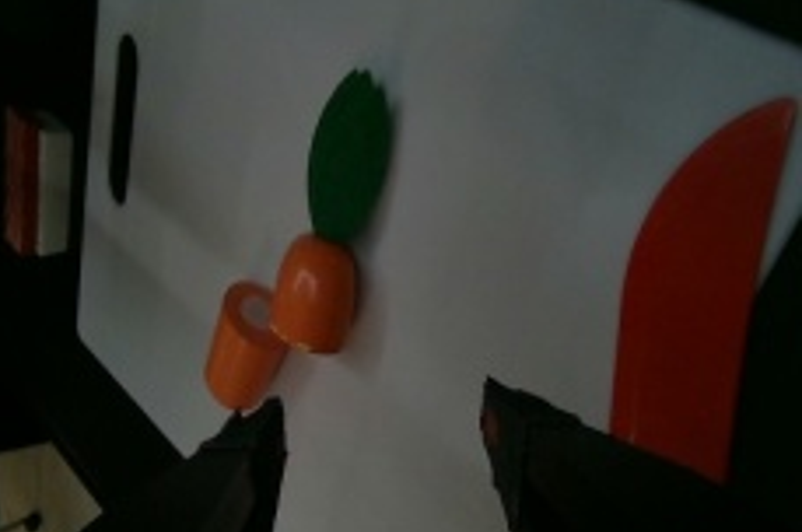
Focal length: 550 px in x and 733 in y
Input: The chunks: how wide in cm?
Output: 3.8 centimetres.
